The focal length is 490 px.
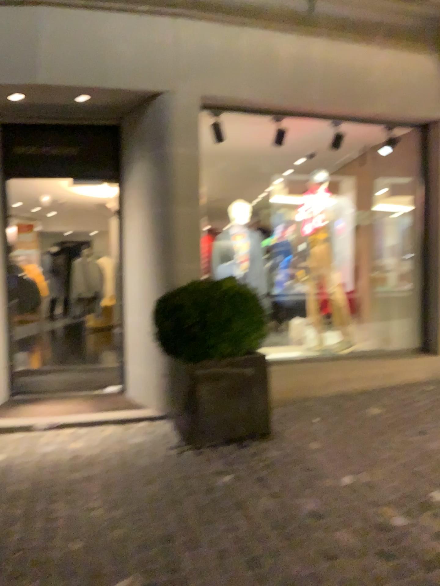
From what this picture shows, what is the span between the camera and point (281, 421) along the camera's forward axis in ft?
12.2

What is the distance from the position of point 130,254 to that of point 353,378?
2.35 meters

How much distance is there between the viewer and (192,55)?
3922 mm

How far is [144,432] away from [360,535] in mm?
1844

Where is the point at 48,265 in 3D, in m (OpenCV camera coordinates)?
(-1.65, -0.20, 4.73)

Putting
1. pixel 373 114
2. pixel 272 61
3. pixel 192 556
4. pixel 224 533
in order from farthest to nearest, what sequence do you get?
pixel 373 114 → pixel 272 61 → pixel 224 533 → pixel 192 556

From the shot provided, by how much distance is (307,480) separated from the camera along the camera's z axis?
9.02ft

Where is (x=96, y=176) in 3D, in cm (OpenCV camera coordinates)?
(-119, -107, 475)

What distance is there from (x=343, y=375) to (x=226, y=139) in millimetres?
2571

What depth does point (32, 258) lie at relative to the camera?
459 cm

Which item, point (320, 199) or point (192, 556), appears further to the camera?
point (320, 199)

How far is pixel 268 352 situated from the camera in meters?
4.62

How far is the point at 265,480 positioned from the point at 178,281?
5.66 ft

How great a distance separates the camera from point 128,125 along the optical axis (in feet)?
14.9

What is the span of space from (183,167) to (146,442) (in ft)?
6.90

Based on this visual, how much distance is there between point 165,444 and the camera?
3381 mm

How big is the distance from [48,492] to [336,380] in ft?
8.63

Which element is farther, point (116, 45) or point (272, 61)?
point (272, 61)

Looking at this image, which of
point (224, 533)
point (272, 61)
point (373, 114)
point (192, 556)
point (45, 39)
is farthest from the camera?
point (373, 114)

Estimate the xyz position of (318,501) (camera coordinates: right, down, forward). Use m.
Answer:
(0.51, 1.11, 2.52)

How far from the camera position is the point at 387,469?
2.86 metres

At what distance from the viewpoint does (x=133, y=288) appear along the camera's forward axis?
4598 mm
